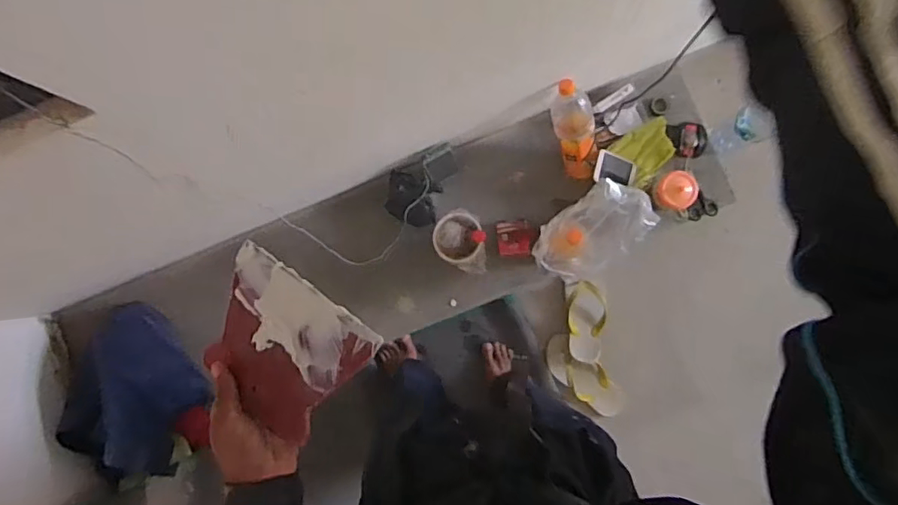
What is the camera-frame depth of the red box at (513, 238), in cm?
130.2
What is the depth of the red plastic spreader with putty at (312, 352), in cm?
49.0
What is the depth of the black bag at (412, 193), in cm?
126.5
